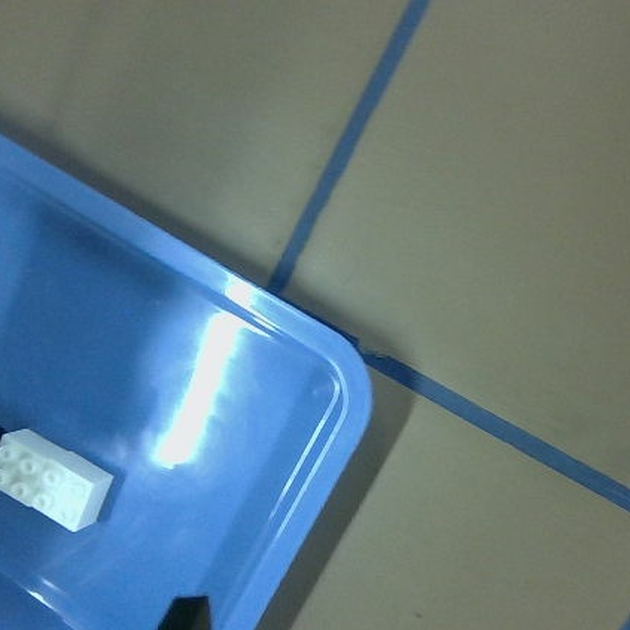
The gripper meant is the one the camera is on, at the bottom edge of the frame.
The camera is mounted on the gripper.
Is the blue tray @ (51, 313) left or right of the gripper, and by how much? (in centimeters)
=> left 19.7
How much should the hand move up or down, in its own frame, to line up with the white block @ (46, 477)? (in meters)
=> down 0.035
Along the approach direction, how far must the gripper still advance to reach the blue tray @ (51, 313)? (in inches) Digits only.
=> 9.9
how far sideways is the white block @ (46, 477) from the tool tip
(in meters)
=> left 0.192
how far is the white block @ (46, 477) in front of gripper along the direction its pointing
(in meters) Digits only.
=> 0.225
